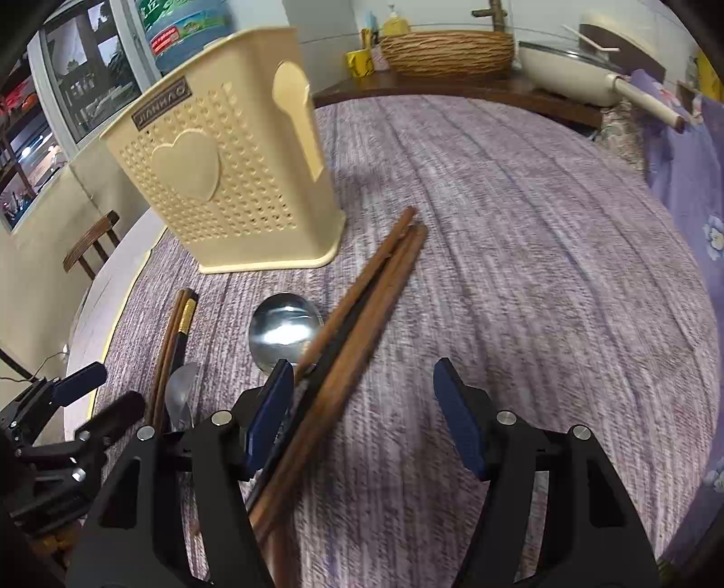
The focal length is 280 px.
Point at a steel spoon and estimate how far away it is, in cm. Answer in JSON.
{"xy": [285, 330], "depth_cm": 14.0}
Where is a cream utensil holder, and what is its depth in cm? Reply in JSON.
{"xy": [226, 181], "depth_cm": 13.9}
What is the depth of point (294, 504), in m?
0.10
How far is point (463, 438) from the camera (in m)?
0.07
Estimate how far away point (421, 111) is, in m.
0.37
